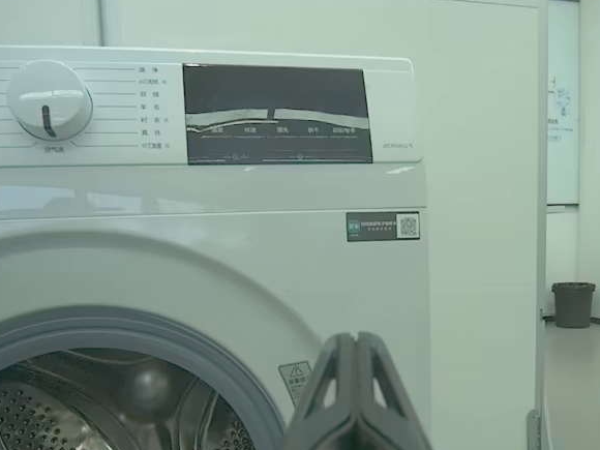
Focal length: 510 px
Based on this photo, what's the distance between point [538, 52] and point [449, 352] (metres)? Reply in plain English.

Somewhere around 0.694 m.

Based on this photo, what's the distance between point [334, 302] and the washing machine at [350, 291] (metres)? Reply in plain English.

Somewhere around 0.016 m.

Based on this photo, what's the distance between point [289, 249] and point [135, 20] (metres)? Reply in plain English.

Somewhere around 0.656 m.

